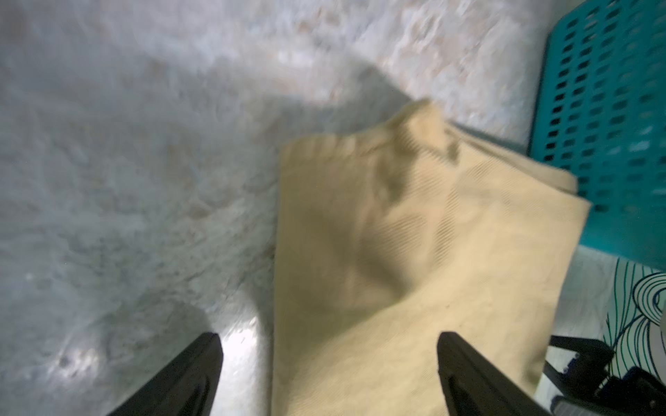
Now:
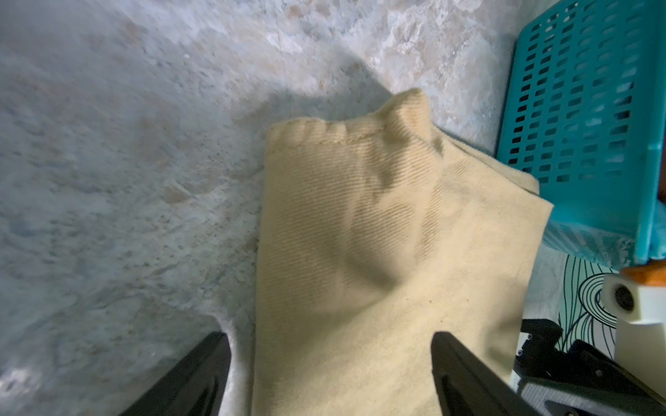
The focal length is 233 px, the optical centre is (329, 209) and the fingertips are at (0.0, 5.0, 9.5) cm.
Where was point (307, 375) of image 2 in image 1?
[320, 375]
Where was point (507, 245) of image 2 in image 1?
[536, 248]
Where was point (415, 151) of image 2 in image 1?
[426, 163]
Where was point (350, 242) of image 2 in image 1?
[360, 253]
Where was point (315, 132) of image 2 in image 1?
[325, 149]
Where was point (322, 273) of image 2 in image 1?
[333, 282]
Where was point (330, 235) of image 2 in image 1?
[340, 246]
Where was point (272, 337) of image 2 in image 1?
[287, 339]
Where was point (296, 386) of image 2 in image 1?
[310, 385]
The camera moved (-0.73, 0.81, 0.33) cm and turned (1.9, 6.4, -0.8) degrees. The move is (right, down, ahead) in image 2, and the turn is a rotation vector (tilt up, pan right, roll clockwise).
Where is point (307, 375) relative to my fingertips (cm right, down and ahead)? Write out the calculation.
Match in image 1: (320, 375)
Lens distortion: small
Corrected for the turn = (320, 375) rotated by (-1.9, -6.4, 0.8) degrees = (291, 389)
Parallax in x = 291 - 307 = -16 px
Pixels from centre = 291 - 329 = -38 px
Depth = (focal length * move right - pixels from centre * move ahead) / parallax = (233 * (-0.73) - (-38) * 0.33) / (-16) = (-170.09 - (-12.54)) / (-16) = -157.55 / (-16) = 9.8 cm
Right of the camera ~ -0.9 cm
Down from the camera ~ 6.5 cm
From the fingertips = (right, down, depth) - fingertips = (-0.9, 6.5, 9.8) - (0.0, 5.0, 9.5) = (-0.9, 1.5, 0.3) cm
Between the fingers? maybe
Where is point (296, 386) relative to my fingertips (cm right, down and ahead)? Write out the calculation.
Match in image 1: (310, 385)
Lens distortion: small
Corrected for the turn = (310, 385) rotated by (-1.9, -6.4, 0.8) degrees = (280, 400)
Parallax in x = 280 - 296 = -16 px
Pixels from centre = 280 - 329 = -49 px
Depth = (focal length * move right - pixels from centre * move ahead) / parallax = (233 * (-0.73) - (-49) * 0.33) / (-16) = (-170.09 - (-16.17)) / (-16) = -153.92 / (-16) = 9.6 cm
Right of the camera ~ -1.4 cm
Down from the camera ~ 6.9 cm
From the fingertips = (right, down, depth) - fingertips = (-1.4, 6.9, 9.6) - (0.0, 5.0, 9.5) = (-1.4, 1.9, 0.1) cm
Between the fingers? maybe
